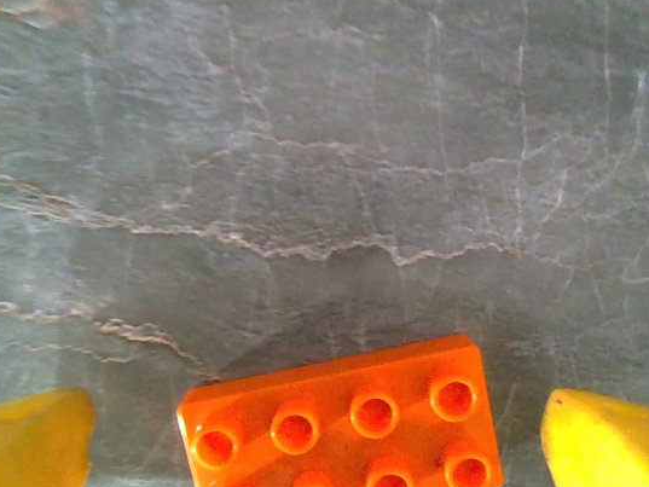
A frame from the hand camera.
How far should you strafe to line up with the orange lego seen at (x=387, y=432)?
Answer: Right by 1.3 cm
What's the distance from my viewpoint to the orange lego seen at (x=387, y=432)?
[A] 9.2 cm
[B] 3.2 cm
[C] 5.4 cm
Answer: A
